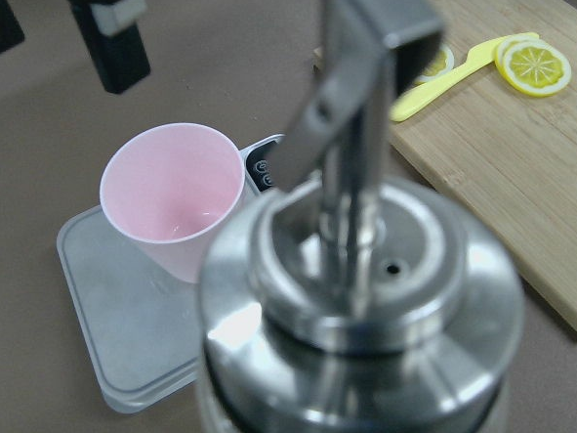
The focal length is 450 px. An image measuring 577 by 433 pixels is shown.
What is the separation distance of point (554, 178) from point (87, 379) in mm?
373

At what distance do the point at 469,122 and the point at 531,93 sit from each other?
0.196 feet

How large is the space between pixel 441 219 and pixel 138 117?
1.223 feet

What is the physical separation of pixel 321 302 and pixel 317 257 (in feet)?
0.04

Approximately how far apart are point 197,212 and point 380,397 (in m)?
0.25

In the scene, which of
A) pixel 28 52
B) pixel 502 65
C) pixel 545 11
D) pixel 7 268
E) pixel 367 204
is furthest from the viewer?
pixel 28 52

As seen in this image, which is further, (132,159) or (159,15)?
(159,15)

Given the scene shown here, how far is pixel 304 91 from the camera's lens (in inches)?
16.81

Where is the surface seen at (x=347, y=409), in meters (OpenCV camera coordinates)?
(0.012, 0.041, 0.096)

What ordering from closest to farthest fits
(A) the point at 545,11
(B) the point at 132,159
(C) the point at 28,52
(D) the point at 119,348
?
(B) the point at 132,159 → (D) the point at 119,348 → (A) the point at 545,11 → (C) the point at 28,52

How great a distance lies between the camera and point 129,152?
25.5 cm

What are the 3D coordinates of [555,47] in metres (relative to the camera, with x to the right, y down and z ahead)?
(0.243, -0.154, 0.406)

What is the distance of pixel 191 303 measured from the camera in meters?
0.29

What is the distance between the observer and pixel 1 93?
17.92 inches

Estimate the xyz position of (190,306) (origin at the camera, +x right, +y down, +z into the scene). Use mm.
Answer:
(-63, 58, 294)

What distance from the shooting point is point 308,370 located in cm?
10.0

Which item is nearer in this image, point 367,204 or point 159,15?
point 367,204

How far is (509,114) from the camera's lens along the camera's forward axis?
0.38m

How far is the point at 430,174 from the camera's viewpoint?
0.36 meters

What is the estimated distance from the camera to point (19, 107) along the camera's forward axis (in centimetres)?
44.5

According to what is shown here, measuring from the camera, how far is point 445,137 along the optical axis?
0.37 meters

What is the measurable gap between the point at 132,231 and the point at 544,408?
278 mm

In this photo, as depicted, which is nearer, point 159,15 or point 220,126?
point 220,126
